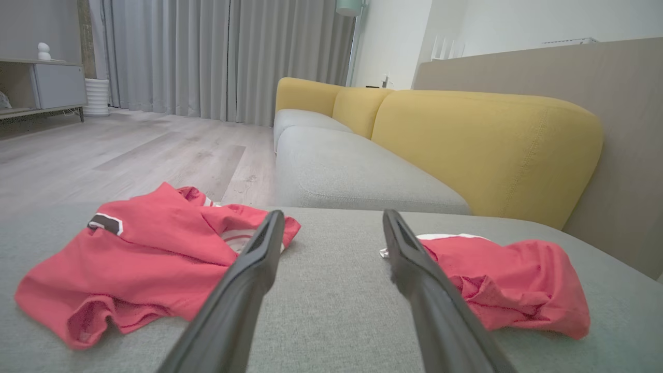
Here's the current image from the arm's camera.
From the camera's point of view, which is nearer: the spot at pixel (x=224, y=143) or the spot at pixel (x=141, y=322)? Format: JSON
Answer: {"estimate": "spot at pixel (x=141, y=322)"}
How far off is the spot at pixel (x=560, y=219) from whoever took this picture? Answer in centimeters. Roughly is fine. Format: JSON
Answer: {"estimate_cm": 78}
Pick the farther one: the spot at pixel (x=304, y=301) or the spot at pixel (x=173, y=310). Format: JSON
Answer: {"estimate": "spot at pixel (x=304, y=301)"}
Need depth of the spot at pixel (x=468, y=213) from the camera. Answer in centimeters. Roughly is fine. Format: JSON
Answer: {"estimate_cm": 78}
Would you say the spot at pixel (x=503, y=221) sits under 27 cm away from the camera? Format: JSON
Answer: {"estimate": false}
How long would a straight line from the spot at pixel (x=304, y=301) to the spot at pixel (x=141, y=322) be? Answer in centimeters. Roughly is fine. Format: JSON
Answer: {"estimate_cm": 13}
